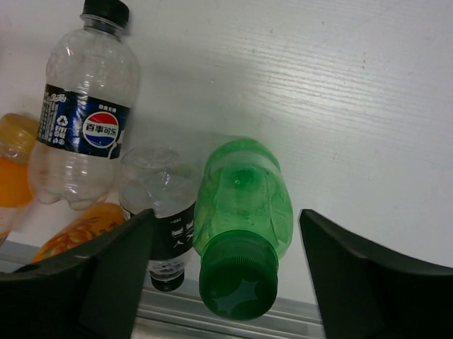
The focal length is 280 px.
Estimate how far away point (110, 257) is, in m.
0.091
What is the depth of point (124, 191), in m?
0.199
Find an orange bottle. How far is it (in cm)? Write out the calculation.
Position in the image: (18, 128)
Edges: (19, 114), (19, 219)
Size in pixels = 219 - 114 = 105 px
True size ≈ 8.7 cm
Distance = focal length * true size / size in pixels = 280 * 8.7 / 105 = 23.2 cm
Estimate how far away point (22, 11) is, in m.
0.217
